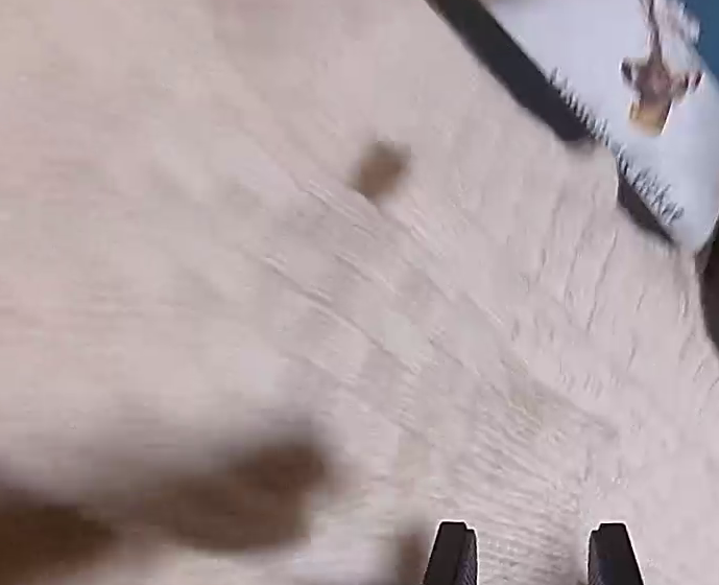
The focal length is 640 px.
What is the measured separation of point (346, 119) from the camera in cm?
19.8

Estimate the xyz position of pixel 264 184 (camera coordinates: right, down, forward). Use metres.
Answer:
(-0.026, -0.029, 0.170)

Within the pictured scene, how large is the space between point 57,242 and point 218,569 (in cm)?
8.0

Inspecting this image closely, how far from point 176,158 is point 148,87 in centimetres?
2.3

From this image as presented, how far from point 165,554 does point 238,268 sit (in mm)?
69

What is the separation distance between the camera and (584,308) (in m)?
0.271

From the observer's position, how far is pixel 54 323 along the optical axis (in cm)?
12.4

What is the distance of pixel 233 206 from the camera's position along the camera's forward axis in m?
0.161

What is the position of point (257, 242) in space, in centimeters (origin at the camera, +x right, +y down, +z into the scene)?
(-2.7, -1.3, 16.4)

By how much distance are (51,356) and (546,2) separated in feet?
2.120

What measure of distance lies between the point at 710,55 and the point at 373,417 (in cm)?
91.9

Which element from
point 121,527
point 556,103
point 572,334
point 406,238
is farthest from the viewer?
point 556,103

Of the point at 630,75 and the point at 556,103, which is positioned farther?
the point at 630,75

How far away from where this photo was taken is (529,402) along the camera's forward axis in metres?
0.219

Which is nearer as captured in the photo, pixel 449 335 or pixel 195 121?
pixel 195 121

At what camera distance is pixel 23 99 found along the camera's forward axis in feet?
0.439

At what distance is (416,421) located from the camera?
0.184 metres

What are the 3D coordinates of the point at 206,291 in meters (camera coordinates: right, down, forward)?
(-0.037, -0.001, 0.151)

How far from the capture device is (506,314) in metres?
0.226

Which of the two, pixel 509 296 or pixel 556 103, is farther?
pixel 556 103

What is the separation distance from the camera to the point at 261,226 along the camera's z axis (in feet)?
0.543

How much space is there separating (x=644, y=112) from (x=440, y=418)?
2.084 feet

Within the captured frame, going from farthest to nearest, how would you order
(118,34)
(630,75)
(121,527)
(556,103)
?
(630,75), (556,103), (118,34), (121,527)
